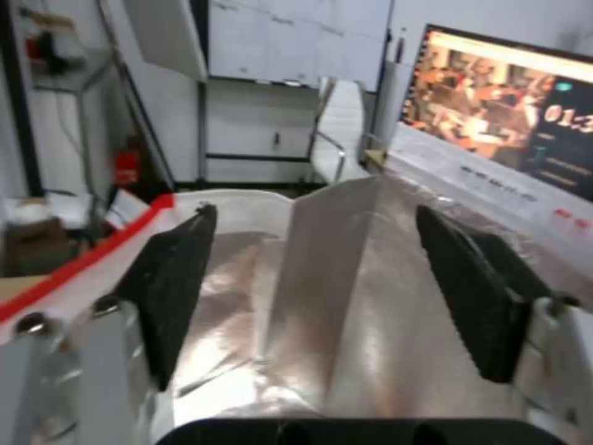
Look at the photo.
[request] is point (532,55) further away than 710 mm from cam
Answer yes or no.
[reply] yes
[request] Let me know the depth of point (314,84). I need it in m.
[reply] ~2.857 m
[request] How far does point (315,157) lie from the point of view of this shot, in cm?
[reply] ~229.3 cm
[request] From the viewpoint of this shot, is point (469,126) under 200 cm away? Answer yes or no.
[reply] yes
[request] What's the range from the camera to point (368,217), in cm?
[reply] ~32.8 cm
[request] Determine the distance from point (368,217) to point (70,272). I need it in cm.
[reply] ~26.3 cm
